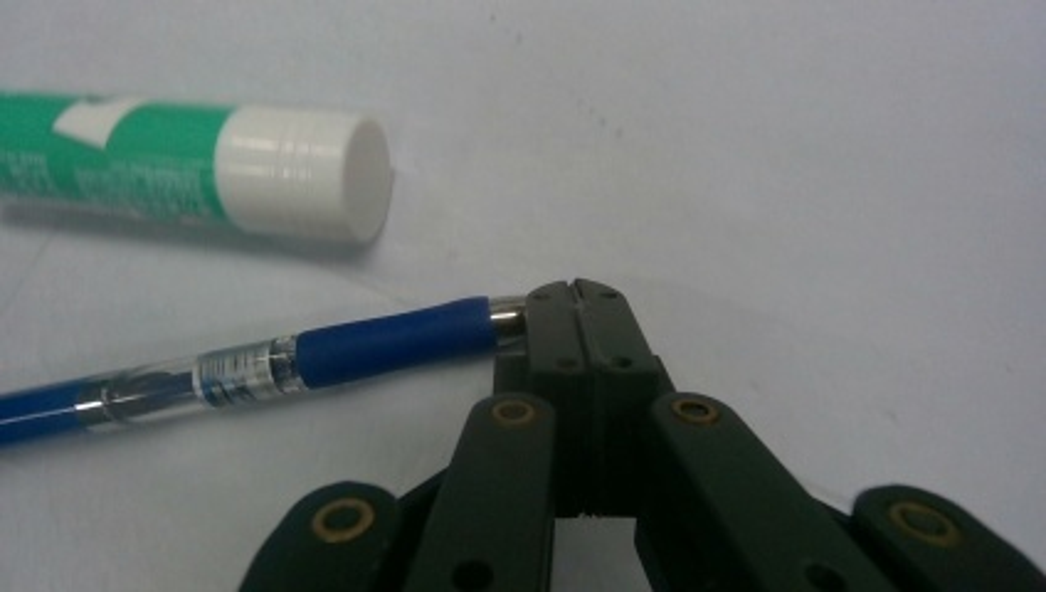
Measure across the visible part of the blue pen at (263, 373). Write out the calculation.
Actual size ≈ 1.1 cm
Opposite edges: (257, 344), (268, 397)
Size in pixels = √((268 − 257)² + (397 − 344)²) = 54 px
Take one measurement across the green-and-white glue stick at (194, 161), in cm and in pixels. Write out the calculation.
Actual size ≈ 2.3 cm
Opposite edges: (190, 221), (198, 106)
Size in pixels = √((198 − 190)² + (221 − 106)²) = 115 px
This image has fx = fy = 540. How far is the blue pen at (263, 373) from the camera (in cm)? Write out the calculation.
Depth = focal length × actual size / size in pixels = 540 × 1.1 / 54 = 11.0 cm
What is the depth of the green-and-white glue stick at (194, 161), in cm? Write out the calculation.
Depth = focal length × actual size / size in pixels = 540 × 2.3 / 115 = 10.8 cm
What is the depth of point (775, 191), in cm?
11.8
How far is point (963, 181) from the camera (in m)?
0.12
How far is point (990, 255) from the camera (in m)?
0.11
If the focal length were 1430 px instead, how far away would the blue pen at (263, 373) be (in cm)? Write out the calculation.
Depth = focal length × actual size / size in pixels = 1430 × 1.1 / 54 = 29.1 cm
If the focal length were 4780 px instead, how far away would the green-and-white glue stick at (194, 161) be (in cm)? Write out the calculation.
Depth = focal length × actual size / size in pixels = 4780 × 2.3 / 115 = 95.6 cm
